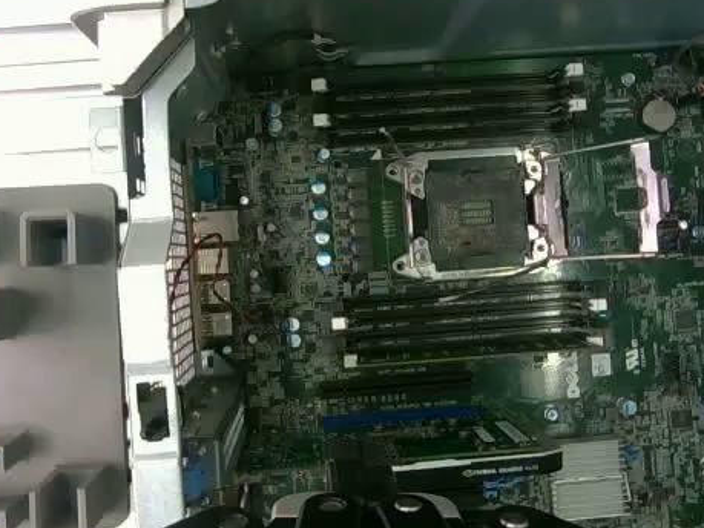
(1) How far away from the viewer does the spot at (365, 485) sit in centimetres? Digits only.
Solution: 13.7
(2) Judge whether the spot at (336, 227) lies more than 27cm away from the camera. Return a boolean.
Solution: true
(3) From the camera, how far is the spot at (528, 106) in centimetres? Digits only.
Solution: 36.1
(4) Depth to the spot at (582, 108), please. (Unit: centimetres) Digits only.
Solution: 34.8
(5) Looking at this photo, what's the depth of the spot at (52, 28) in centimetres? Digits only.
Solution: 36.2
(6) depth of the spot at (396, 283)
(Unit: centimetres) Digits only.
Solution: 36.1
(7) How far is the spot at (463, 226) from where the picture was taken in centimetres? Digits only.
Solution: 36.1
